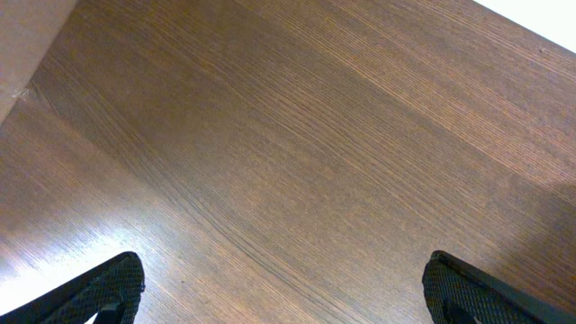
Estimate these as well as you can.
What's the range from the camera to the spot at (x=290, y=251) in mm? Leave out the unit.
365
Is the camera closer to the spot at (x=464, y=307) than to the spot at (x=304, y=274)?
Yes
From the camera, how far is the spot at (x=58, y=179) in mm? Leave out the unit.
415
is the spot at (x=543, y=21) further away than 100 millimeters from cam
Yes
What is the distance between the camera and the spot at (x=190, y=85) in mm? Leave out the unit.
396
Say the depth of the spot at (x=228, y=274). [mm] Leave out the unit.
374
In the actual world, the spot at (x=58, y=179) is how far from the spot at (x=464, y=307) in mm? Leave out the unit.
508
